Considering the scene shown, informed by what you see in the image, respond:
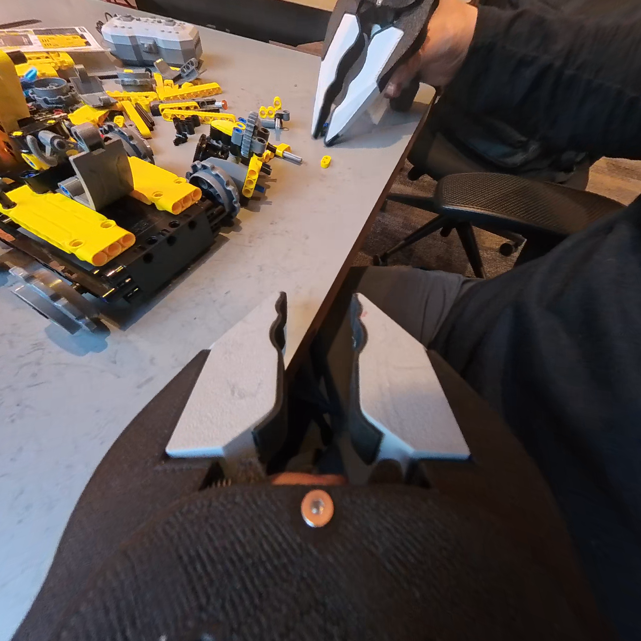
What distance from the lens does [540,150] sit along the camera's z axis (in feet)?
2.188

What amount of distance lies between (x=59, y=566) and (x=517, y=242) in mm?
1501

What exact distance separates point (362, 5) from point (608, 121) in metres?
0.269

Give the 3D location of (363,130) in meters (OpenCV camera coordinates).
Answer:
(0.048, -0.215, 0.304)

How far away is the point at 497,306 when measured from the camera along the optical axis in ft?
0.686

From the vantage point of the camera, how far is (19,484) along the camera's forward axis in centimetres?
10.8

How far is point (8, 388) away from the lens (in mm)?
127

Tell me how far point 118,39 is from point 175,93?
0.384ft

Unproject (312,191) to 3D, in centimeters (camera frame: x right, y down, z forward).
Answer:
(-0.7, -11.2, 23.4)

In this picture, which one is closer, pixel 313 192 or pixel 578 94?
pixel 313 192

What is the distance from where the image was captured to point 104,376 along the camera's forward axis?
0.134 metres

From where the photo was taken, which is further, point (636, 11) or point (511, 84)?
point (636, 11)

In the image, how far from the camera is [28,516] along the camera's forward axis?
0.338 ft

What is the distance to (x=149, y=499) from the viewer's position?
5.4 cm

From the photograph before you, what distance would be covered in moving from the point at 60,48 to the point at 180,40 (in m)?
0.176

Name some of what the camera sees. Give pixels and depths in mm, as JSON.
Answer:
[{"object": "black office chair", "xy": [503, 204], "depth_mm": 307}, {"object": "grey battery box", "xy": [152, 38], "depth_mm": 321}]

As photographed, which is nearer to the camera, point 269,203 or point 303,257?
point 303,257

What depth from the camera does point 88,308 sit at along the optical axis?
13.0cm
